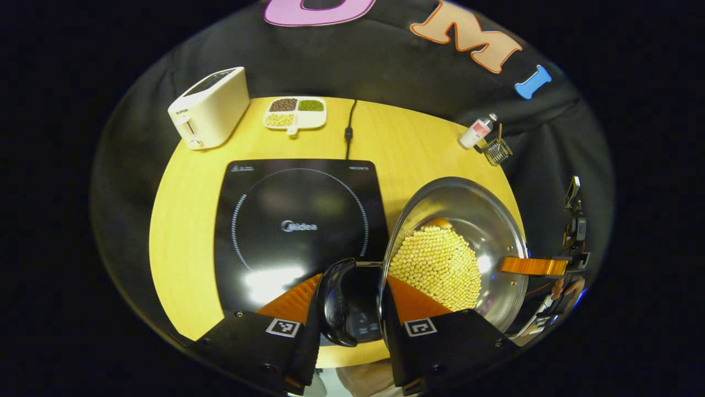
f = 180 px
Query: depth from camera for the black induction cooktop located at (297, 215)
No need to be exact.
Result: Maybe 24 cm.
Query: From the camera, how far is the steel pot located at (468, 210)? No need to be exact.
Result: The camera is 20 cm from the steel pot located at (468, 210).
Query: Which of the point at (411, 134) and the point at (227, 159) is at the greater distance from the camera?
Result: the point at (411, 134)
Query: What is the distance between the camera and the bottle located at (476, 132)? No need to be exact.
Result: Maybe 41 cm.
Query: camera to the point at (472, 161) distance pls
No need to be exact.
Result: Approximately 48 cm.
Query: Measure how far the black induction cooktop located at (297, 215) and the bottle located at (476, 132) are from each other. No need to be exact.
Result: Estimated: 57 cm.
Query: Estimate the extra distance from the camera to the point at (490, 124) compared with the point at (237, 110). No need to be exact.
Result: The point at (490, 124) is farther by 6 cm.
